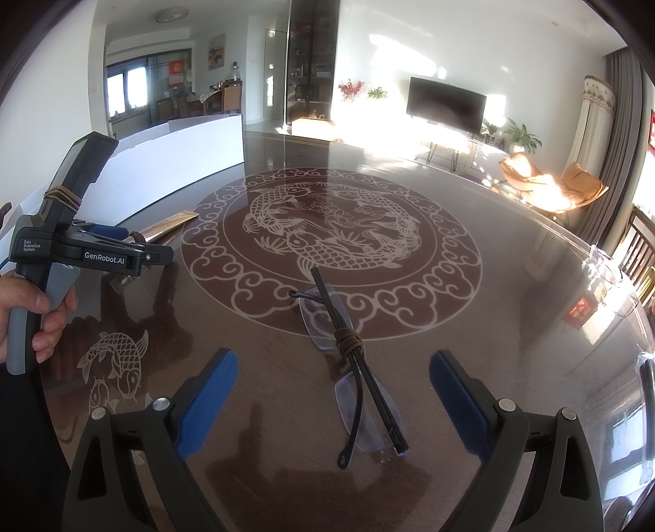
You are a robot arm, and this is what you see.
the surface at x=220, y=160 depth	15.1 inches
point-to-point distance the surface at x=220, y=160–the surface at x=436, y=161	100.4 inches
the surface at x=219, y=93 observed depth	118.1 inches
